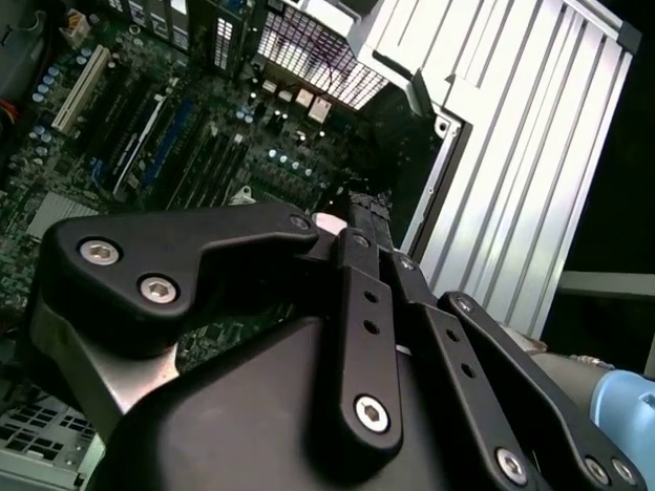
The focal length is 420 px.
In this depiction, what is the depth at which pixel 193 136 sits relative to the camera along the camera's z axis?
39.4 centimetres

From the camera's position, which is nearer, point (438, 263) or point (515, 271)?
point (438, 263)

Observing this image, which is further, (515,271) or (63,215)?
(515,271)

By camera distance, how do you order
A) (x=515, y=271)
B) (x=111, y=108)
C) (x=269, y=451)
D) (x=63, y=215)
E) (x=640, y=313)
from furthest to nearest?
1. (x=640, y=313)
2. (x=515, y=271)
3. (x=111, y=108)
4. (x=63, y=215)
5. (x=269, y=451)

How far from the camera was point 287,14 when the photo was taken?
0.984ft

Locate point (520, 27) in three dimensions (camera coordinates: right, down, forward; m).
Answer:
(0.255, -0.289, 0.545)

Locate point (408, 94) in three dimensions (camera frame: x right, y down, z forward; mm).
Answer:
(64, -118, 324)

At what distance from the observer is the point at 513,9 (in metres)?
0.54

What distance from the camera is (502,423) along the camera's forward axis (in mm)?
75

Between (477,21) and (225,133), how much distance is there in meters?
0.36

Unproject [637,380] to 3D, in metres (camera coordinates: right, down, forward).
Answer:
(0.228, 0.099, 0.305)

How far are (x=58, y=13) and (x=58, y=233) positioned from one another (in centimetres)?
37.9

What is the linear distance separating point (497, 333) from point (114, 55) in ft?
1.33

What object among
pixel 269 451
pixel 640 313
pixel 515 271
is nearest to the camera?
pixel 269 451

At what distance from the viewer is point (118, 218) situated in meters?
0.08

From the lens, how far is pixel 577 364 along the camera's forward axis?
35.5 centimetres

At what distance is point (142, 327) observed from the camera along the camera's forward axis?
65 millimetres

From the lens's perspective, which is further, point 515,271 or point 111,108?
point 515,271

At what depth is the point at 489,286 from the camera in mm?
518

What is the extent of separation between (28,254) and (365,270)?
369 millimetres

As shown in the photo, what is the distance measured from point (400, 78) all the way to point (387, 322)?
0.916 ft

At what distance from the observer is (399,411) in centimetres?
6.6

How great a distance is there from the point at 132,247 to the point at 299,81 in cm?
36.5
